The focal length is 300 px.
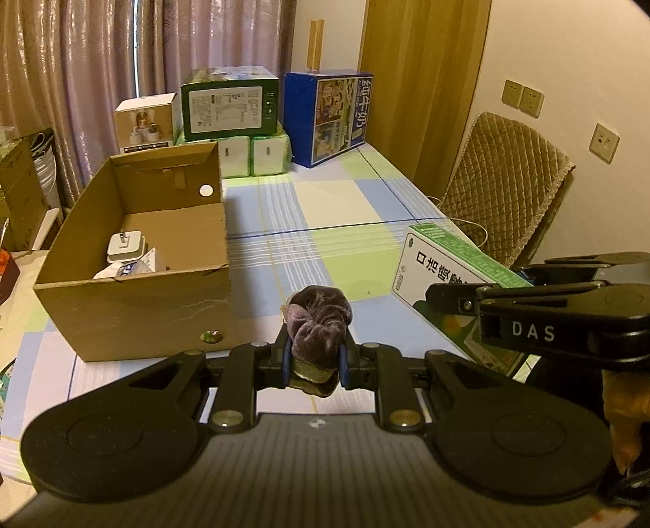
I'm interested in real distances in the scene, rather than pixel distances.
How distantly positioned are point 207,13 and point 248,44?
0.985ft

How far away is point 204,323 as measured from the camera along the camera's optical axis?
290mm

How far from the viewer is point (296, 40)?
4.033 ft

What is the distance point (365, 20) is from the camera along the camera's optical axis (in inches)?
26.69

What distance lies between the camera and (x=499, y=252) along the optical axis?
88.6 centimetres

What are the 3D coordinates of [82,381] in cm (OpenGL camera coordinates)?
(-28.1, -14.9, -25.8)

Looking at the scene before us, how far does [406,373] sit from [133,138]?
27.68 inches

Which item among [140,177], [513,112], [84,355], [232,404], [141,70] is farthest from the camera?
[141,70]

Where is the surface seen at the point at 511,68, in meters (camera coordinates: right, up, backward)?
(0.677, 0.658, -0.736)

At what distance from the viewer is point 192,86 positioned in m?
0.497

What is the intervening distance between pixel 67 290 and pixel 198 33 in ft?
5.005

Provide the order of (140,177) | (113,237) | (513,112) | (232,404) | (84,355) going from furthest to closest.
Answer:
(513,112) → (140,177) → (113,237) → (84,355) → (232,404)

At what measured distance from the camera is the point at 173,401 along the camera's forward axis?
0.062 m

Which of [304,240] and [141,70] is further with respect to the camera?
[141,70]

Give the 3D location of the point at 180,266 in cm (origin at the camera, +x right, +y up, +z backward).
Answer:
(-20.8, -1.4, -43.0)

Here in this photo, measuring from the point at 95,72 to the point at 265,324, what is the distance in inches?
65.44

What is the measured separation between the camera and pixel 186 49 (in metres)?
1.169

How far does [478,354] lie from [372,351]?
9.8cm

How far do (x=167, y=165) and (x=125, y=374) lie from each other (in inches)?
14.39

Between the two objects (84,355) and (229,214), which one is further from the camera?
(229,214)

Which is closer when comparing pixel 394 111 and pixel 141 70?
pixel 394 111

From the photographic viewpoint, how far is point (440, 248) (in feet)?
0.591

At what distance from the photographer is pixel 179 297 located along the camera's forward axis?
0.259m
